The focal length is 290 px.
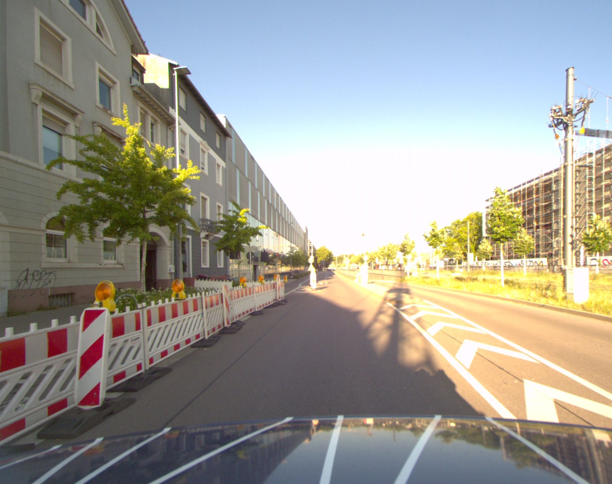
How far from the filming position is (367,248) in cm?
7598

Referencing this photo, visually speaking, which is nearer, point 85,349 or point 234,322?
point 85,349

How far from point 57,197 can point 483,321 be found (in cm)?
1573

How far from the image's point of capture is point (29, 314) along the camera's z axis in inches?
431

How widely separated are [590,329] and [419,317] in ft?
13.9

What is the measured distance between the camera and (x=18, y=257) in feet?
35.7

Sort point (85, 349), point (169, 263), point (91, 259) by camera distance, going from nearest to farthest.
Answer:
point (85, 349) → point (91, 259) → point (169, 263)

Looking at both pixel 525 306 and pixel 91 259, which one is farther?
pixel 91 259

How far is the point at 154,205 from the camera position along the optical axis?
10441mm

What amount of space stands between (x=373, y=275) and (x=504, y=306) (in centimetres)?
4573

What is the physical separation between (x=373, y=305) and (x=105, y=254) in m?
12.8

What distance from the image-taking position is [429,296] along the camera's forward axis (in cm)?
1468

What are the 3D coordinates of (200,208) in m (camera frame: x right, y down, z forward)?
(-8.13, -2.52, 24.60)

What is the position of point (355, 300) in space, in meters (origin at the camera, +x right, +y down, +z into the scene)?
(2.60, 3.01, 14.28)

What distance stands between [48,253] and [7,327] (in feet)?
12.8

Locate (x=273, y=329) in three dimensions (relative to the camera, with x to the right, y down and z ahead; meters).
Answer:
(-0.88, 2.51, 8.20)

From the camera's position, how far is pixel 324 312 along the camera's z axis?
10803 mm

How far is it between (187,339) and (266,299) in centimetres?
625

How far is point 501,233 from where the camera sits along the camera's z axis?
15.2 meters

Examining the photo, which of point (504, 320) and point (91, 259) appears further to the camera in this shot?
point (91, 259)

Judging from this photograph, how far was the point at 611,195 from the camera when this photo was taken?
40138 mm

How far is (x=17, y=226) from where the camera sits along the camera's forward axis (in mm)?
10941

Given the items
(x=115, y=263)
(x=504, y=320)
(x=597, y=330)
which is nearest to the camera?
(x=597, y=330)
